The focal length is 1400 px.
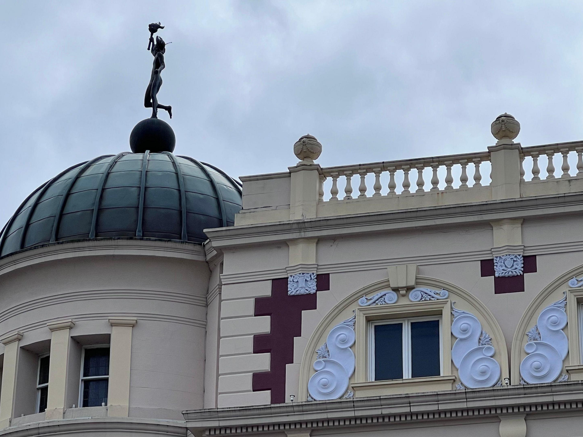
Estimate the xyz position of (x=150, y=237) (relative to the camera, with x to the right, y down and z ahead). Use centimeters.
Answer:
(-285, 38, 2839)

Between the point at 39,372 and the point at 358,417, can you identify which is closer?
the point at 358,417

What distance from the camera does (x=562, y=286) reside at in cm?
2479

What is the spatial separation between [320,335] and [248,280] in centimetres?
186

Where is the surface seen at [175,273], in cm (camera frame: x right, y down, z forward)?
(-233, 111, 2829)

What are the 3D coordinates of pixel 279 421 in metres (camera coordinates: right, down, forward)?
(-0.21, 3.59, 24.80)

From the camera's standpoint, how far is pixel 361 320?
25.6 m

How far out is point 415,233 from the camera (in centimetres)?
2593

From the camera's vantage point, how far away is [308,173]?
88.7 feet

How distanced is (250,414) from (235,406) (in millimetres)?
491

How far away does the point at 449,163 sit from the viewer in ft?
87.3

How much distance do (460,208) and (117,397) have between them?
24.9 feet

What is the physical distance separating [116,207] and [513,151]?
840 centimetres

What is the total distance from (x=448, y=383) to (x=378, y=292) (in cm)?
226

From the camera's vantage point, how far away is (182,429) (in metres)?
27.1

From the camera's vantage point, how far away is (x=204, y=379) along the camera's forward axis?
2779cm

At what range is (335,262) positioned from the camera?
85.8ft

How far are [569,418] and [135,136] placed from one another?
44.7ft

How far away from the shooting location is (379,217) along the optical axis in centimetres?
2593
